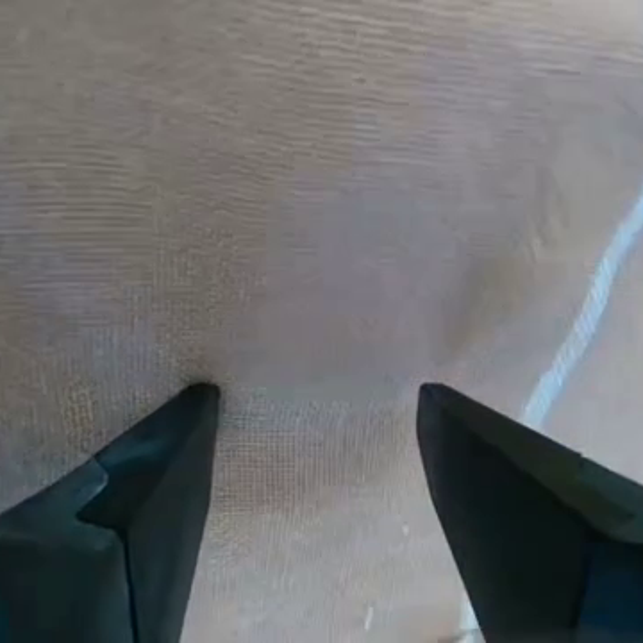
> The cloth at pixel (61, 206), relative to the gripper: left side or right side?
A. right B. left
B
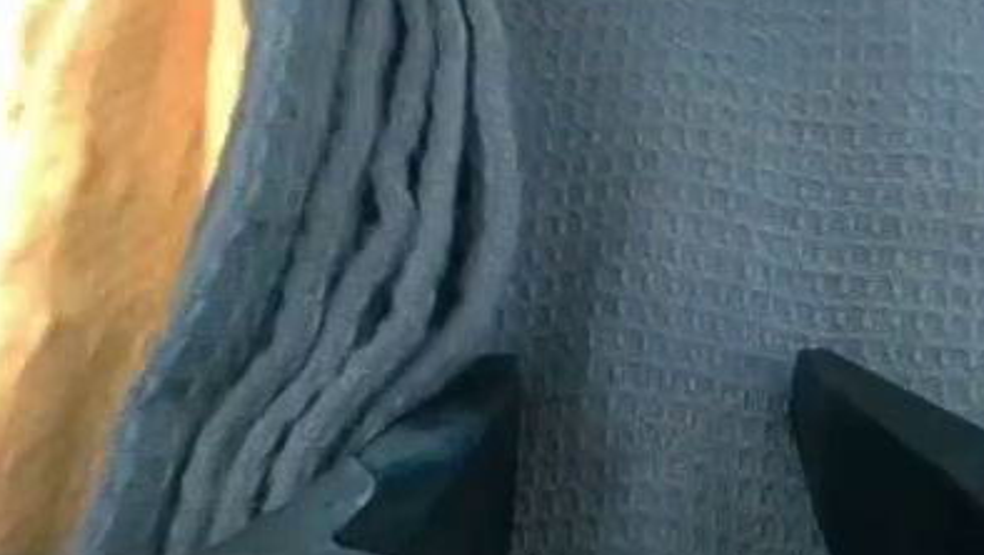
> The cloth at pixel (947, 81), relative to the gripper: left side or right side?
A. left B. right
B
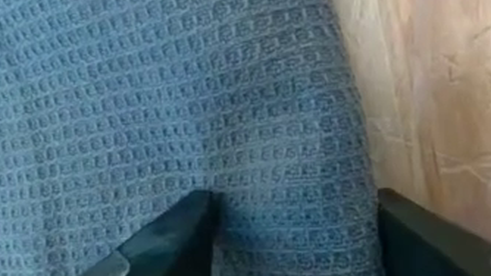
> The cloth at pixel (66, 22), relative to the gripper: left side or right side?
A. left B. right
A
